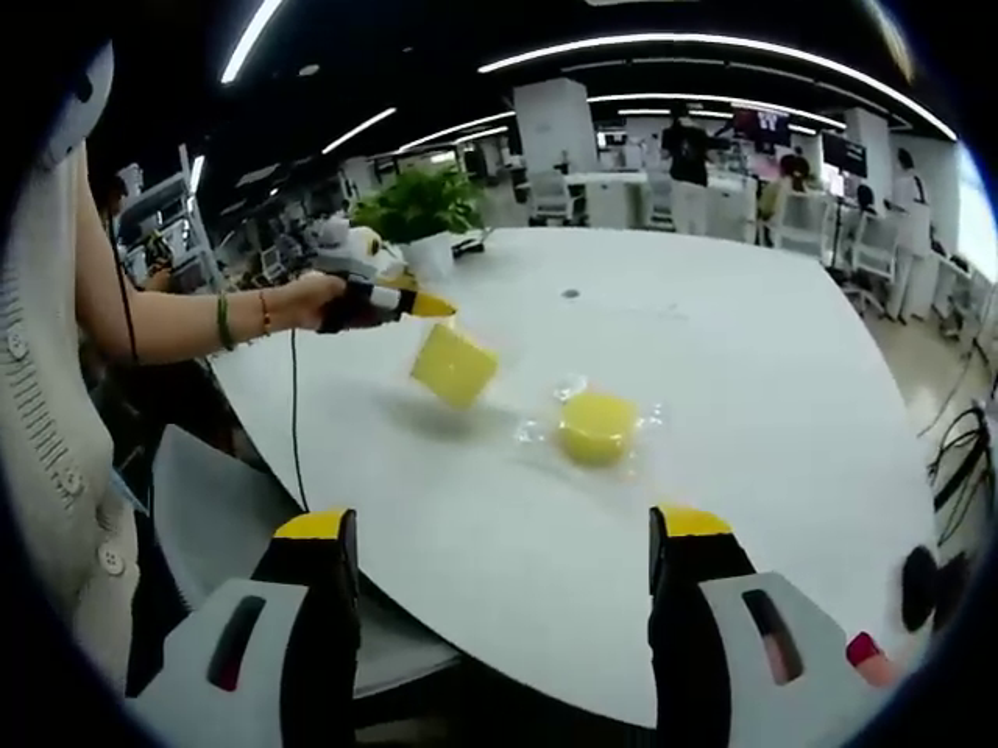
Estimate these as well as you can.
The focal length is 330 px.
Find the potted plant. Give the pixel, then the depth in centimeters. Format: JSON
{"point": [417, 211], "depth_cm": 75.4}
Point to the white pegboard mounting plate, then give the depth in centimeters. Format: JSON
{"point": null, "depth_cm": null}
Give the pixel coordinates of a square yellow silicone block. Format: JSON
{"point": [452, 366]}
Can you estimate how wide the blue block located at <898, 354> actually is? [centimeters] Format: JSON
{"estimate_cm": null}
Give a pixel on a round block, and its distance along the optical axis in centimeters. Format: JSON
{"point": [598, 427], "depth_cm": 31.4}
